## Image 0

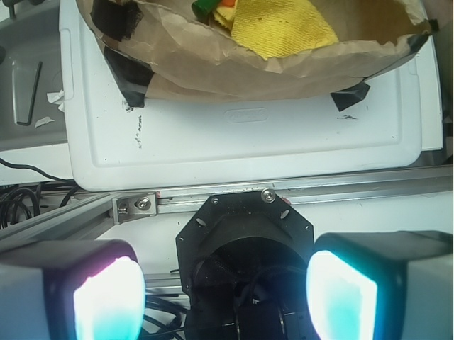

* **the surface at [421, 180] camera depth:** 24.3cm.
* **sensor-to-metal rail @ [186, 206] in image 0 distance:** 27.4cm.
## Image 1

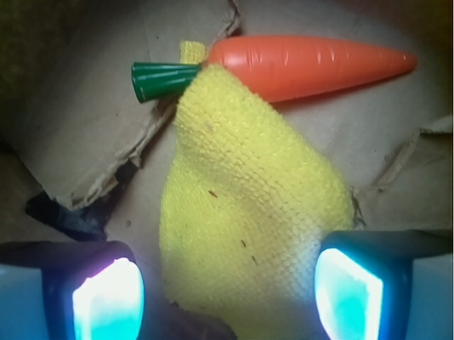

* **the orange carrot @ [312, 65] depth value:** 9.9cm.
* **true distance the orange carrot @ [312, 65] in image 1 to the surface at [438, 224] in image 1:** 9.3cm.
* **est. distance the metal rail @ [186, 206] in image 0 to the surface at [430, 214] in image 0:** 27.8cm.
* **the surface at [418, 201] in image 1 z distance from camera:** 10.0cm.
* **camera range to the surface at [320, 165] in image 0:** 25.9cm.
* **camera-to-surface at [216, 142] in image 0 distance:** 27.5cm.
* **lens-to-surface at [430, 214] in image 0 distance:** 24.1cm.
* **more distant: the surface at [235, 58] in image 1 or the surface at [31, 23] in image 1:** The surface at [31, 23] in image 1.
